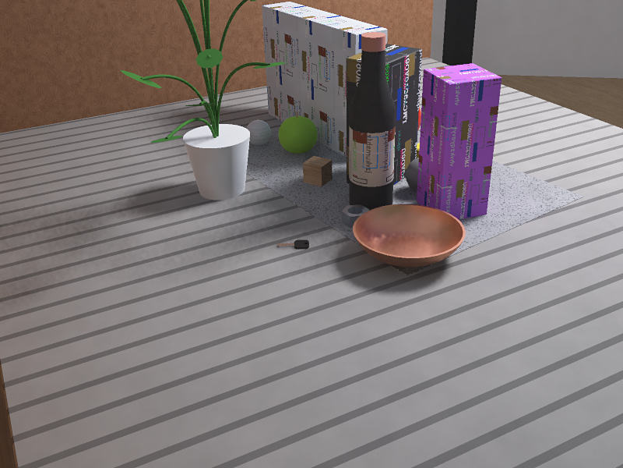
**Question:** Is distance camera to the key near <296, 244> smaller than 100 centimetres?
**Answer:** Yes

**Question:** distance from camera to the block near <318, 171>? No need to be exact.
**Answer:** The depth is 98 centimetres.

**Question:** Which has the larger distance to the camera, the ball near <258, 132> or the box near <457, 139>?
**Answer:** The ball, it's more distant.

